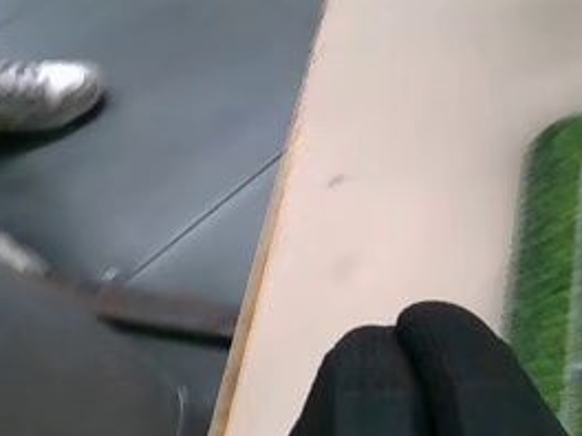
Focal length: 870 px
Q1. please estimate depth for the surface at (320, 95)
[cm] Answer in JSON.
A1. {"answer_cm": 19.9}

Q2. What's the length of the vector from the surface at (9, 137) to the surface at (320, 95) (cm)? Answer in JSON.
A2. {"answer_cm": 99.1}

Q3. How far from the camera would you say the surface at (56, 395) is (cm)? Answer in JSON.
A3. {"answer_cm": 33.9}

Q4. From where the camera is, is the surface at (532, 183) the more distant one compared to the surface at (16, 135)? Answer in JSON.
A4. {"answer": false}

Q5. For this image, is the surface at (287, 342) less than 30 centimetres away from the camera? Answer in JSON.
A5. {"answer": true}

Q6. camera to the surface at (9, 137) distance pls
[cm] Answer in JSON.
A6. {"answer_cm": 112.3}

Q7. What's the camera's distance to the surface at (534, 104) (cm)? Answer in JSON.
A7. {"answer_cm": 19.1}

